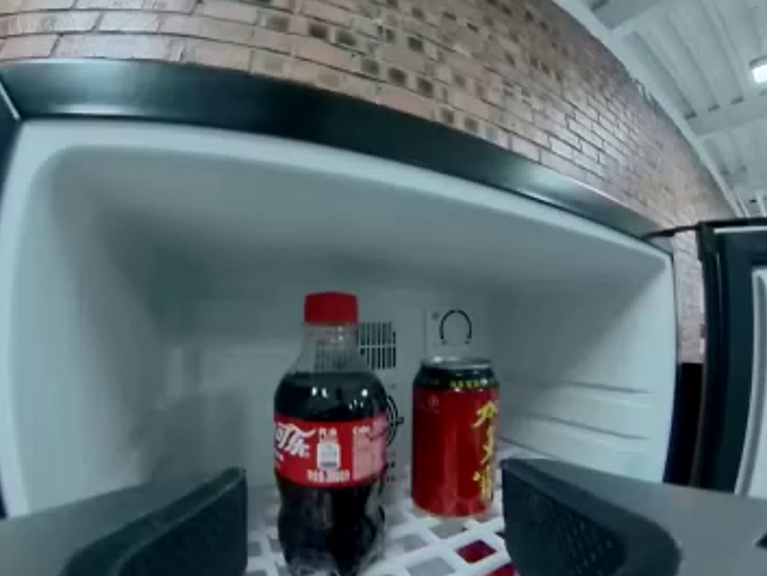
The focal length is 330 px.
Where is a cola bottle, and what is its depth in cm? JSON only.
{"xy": [329, 401], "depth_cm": 15.1}
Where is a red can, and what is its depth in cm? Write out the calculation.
Location: (455, 392)
Opposite edges: (413, 437), (494, 437)
Apparent size = 494 − 413 = 81 px
Actual size ≈ 5.7 cm
Depth = focal length × actual size ÷ apparent size = 330 × 5.7 ÷ 81 = 23.2 cm
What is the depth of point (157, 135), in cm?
7.5
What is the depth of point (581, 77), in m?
0.939
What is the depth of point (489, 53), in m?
0.721
